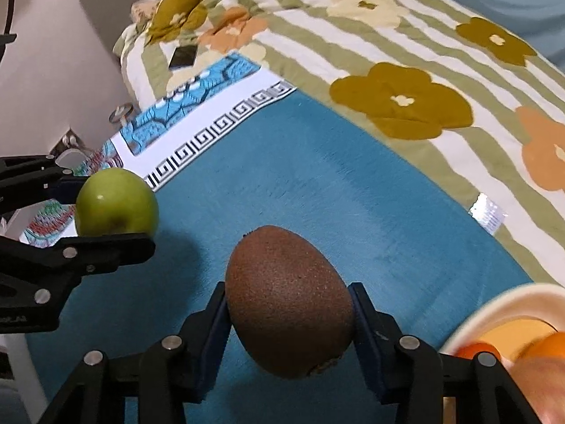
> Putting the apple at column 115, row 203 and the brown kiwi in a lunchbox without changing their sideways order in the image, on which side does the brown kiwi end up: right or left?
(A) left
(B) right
B
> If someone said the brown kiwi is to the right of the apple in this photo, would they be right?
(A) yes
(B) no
A
